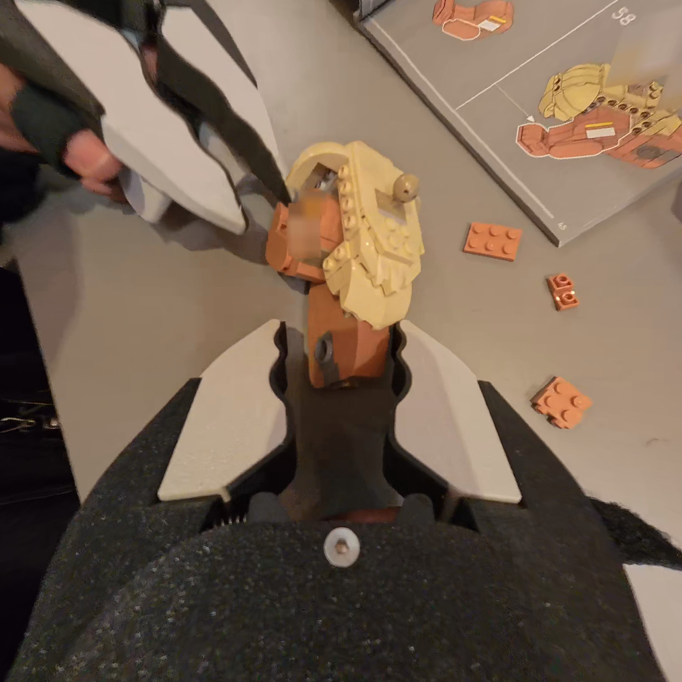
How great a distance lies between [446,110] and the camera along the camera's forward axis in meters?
0.17

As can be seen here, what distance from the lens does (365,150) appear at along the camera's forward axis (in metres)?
0.12

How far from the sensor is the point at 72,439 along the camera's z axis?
18.8 centimetres

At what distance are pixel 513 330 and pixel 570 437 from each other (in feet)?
0.17

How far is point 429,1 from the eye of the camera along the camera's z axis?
18.1cm

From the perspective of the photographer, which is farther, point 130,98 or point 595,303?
point 595,303

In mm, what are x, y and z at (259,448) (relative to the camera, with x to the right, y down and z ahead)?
(-19, 26, 70)

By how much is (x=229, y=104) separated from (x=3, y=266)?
0.24 metres

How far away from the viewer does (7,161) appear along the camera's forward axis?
0.20 meters

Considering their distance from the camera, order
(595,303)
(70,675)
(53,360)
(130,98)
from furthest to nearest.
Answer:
(53,360)
(595,303)
(130,98)
(70,675)

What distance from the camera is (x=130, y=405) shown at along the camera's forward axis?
0.602 feet

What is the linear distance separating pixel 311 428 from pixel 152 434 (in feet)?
0.30

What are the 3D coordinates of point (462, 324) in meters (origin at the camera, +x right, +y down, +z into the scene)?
(0.061, -0.008, 0.147)

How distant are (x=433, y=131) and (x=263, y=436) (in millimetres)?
189

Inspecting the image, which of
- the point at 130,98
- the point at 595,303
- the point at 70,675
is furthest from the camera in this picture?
the point at 595,303

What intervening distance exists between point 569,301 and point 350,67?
7.68 inches

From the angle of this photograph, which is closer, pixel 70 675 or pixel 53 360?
pixel 70 675

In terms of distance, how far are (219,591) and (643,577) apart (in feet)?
0.53

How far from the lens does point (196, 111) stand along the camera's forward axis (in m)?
0.16

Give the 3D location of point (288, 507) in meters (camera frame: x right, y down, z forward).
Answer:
(-0.027, 0.086, 0.150)

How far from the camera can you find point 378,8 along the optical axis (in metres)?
0.19

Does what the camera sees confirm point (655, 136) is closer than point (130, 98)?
No

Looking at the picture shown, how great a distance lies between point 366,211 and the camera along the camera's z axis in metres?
0.11
